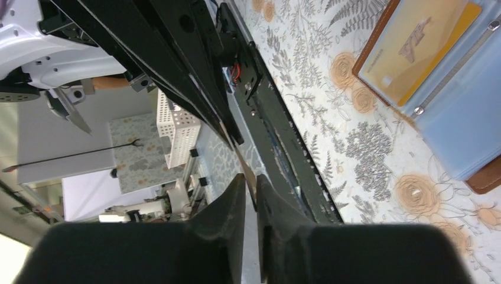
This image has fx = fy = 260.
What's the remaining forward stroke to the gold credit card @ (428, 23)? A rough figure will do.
The gold credit card is 114 mm ahead.
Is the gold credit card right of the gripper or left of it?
That's right.
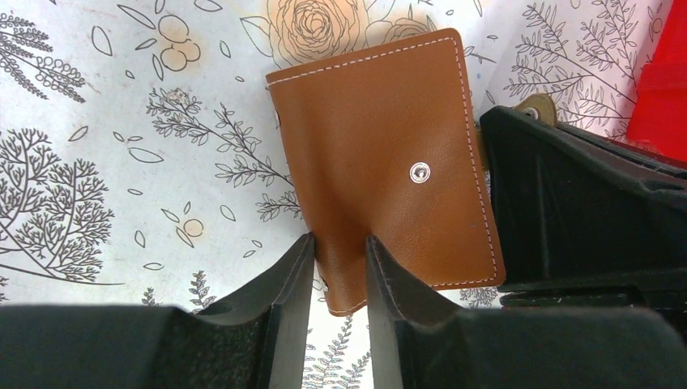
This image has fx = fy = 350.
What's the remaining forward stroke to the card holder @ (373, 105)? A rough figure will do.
The card holder @ (373, 105) is 28 mm ahead.
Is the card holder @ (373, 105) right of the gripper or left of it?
That's right.
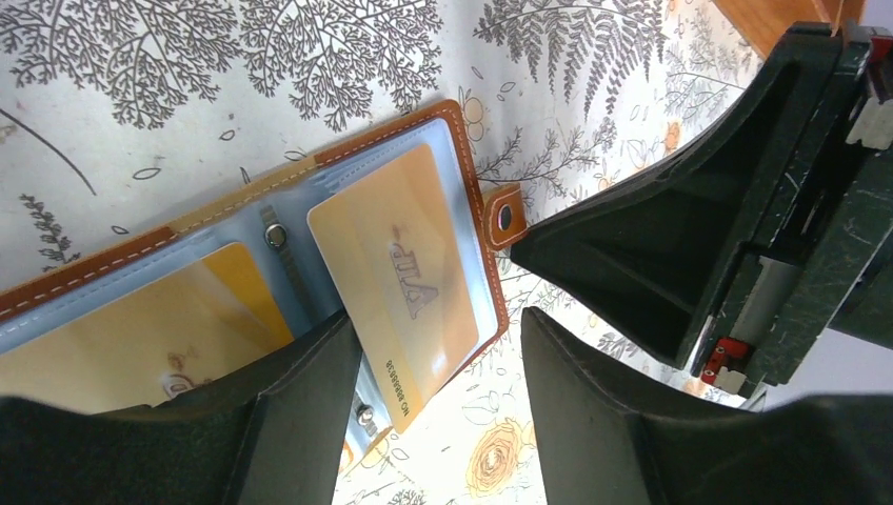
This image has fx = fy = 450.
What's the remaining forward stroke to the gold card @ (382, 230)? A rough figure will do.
The gold card @ (382, 230) is 15 mm ahead.
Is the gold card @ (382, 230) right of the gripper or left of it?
That's left.
